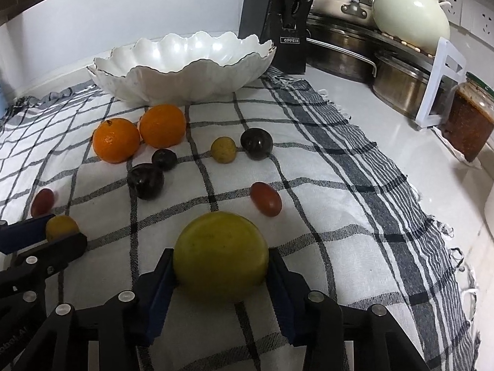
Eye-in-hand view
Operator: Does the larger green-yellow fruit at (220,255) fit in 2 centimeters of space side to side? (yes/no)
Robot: no
